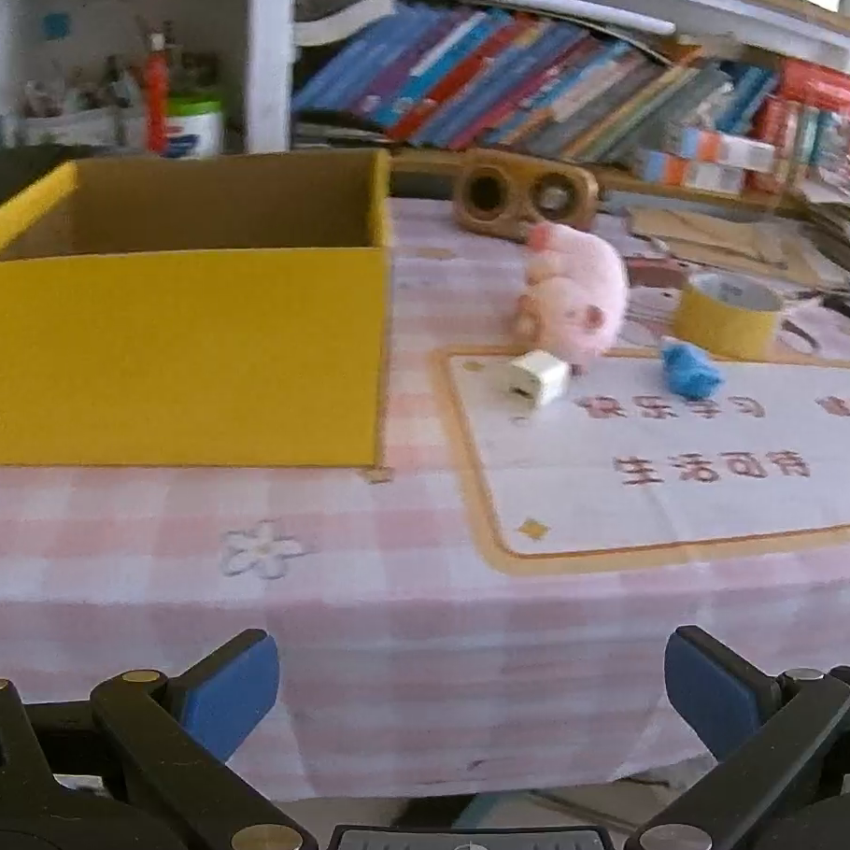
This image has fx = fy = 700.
the pink plush toy seen at <573, 306> camera range ... 16.6 inches.
width across the pink plush toy seen at <573, 306> ... 2.6 inches.
camera-to-cardboard box seen at <142, 311> distance ... 10.9 inches.
